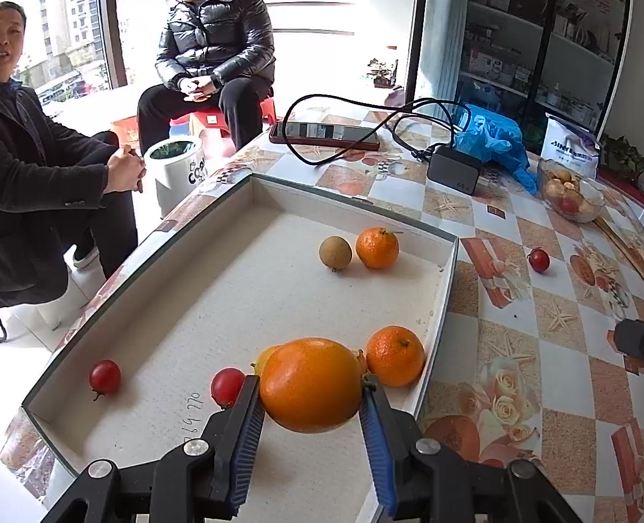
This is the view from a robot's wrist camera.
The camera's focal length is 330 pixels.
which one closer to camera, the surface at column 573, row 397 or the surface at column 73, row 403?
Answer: The surface at column 73, row 403.
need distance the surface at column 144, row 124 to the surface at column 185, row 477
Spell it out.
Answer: One hundred forty-six centimetres.
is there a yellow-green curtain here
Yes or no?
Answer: No.
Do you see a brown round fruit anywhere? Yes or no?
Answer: Yes.
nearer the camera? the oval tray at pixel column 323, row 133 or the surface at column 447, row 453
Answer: No oval tray in view.
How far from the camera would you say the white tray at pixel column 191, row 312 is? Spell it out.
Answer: Twenty-three centimetres.
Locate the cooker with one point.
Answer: No cooker in this image.
